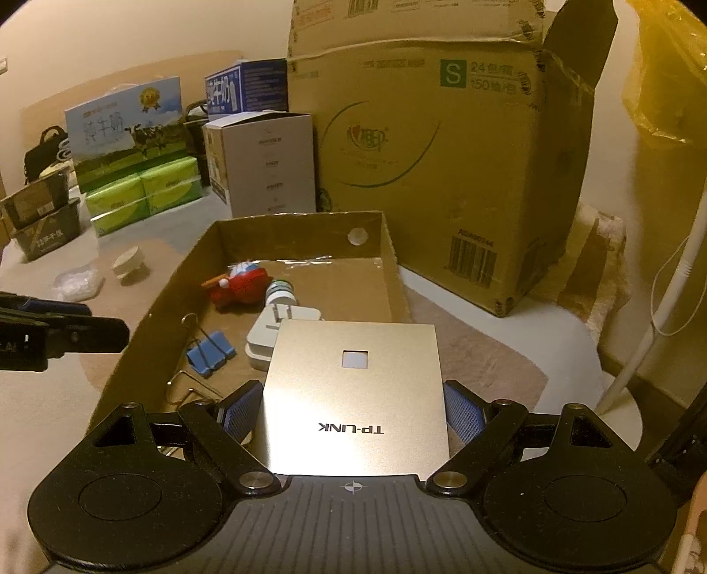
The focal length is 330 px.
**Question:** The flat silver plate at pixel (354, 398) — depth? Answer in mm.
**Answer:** 127 millimetres

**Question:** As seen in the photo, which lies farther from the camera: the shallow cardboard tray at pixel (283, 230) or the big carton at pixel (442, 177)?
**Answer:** the shallow cardboard tray

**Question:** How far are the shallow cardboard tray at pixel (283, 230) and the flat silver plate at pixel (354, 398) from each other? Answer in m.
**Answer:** 0.307 metres

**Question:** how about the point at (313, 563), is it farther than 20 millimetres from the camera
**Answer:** yes

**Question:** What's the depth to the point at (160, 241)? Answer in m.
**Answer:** 0.488 metres

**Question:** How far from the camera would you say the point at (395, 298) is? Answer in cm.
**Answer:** 30.0 centimetres

